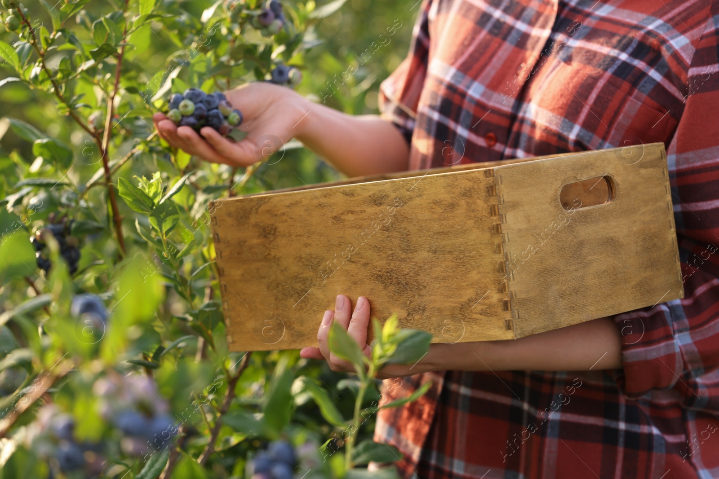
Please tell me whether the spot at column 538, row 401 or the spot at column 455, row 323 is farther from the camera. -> spot at column 538, row 401
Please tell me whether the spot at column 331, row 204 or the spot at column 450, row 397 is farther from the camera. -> spot at column 450, row 397
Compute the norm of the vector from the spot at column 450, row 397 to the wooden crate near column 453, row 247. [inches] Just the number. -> 10.4
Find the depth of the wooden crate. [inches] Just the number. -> 28.0
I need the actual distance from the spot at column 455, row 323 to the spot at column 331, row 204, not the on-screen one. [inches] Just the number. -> 6.5
